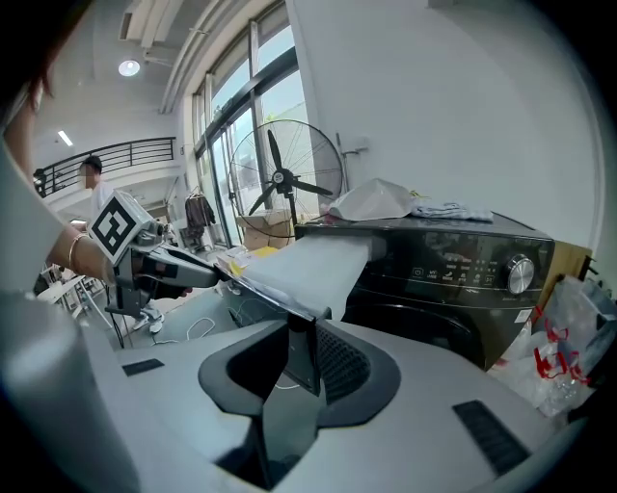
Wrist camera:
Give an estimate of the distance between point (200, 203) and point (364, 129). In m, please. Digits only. 3.07
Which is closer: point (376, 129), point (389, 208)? point (389, 208)
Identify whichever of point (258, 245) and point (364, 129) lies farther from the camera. point (258, 245)
